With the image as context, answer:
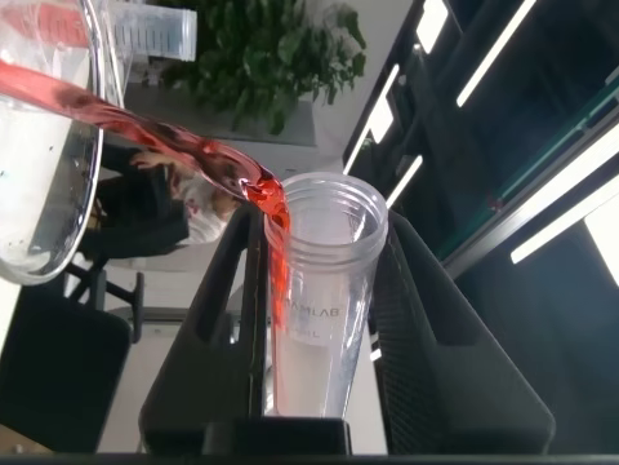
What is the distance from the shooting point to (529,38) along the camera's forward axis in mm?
3661

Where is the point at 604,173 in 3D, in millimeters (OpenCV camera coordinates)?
(1967, -392, 2895)

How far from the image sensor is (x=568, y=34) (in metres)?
3.320

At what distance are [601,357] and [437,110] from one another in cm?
286.3

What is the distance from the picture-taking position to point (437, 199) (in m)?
4.701

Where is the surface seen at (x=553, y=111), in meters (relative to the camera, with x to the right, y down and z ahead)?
(1.938, -0.958, 3.428)

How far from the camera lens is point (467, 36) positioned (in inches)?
167.38

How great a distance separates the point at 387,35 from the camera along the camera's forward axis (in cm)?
367.4

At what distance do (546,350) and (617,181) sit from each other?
146.6 cm

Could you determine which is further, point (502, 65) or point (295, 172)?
point (502, 65)

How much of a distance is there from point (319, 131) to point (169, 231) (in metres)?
3.320

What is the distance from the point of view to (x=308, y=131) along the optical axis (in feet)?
11.437

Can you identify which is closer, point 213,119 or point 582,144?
point 582,144

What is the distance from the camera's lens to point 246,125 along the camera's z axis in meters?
3.256

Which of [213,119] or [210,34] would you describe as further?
[213,119]

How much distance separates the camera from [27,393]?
663 millimetres

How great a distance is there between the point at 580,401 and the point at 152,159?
3404 millimetres
